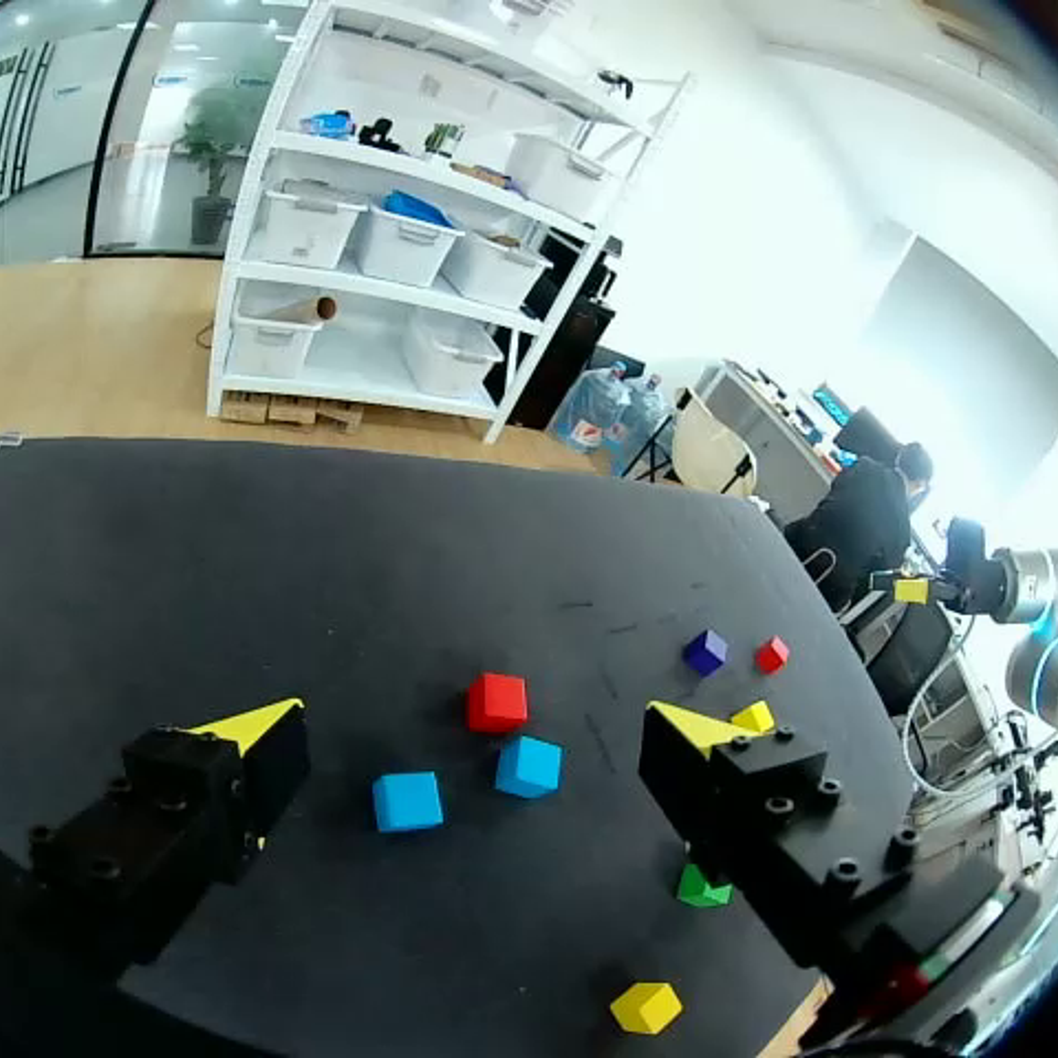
> Is it true that the small purple cube located at (704, 651) is closer to the camera than the red cube located at (499, 710)?
No
> If this picture were rotated 180 degrees, would the small purple cube located at (704, 651) end up to the left or right of the red cube located at (499, 710)?
Left
> Which side edge, left or right, could the small purple cube located at (704, 651) reach with the shorter sideways trip?
Right
